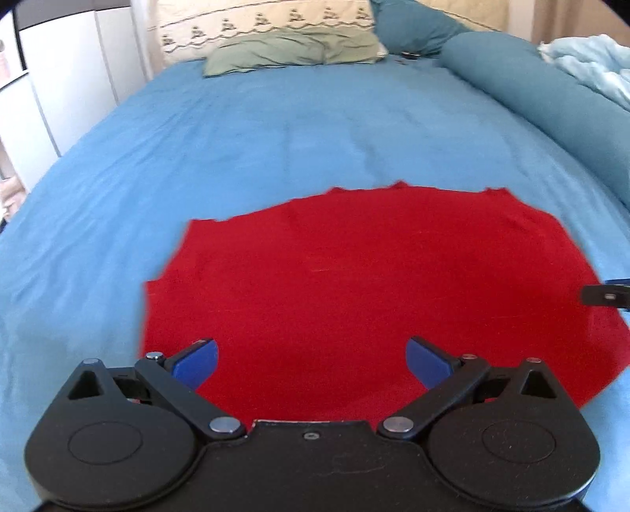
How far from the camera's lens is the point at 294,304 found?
21.1 centimetres

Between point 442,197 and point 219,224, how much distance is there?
0.24 m

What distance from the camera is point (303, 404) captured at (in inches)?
6.57

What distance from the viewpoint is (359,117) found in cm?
45.1

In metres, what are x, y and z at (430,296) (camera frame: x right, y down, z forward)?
(0.089, 0.020, 0.212)

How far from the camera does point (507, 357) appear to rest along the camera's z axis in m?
0.18

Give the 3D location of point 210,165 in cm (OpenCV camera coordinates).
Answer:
(-14.3, -14.3, 36.0)

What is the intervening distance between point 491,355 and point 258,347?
0.17 metres

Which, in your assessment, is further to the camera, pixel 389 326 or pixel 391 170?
pixel 391 170

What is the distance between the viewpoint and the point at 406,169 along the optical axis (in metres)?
0.33

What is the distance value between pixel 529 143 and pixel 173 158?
2.086 ft

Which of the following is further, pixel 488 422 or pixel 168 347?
pixel 168 347

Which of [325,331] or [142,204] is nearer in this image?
[325,331]

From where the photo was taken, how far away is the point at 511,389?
66mm

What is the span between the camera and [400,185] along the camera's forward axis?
0.31 meters

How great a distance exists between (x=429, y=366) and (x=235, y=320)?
143mm

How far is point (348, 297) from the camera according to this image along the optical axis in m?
0.21

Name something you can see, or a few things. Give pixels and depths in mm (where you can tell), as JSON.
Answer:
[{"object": "red garment", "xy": [354, 284], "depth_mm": 221}, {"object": "cream patterned pillow", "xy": [267, 19]}, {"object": "blue bed sheet", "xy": [275, 130], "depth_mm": 420}, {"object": "green pillow", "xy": [295, 51], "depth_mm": 788}, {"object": "rolled blue duvet", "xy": [551, 102]}]
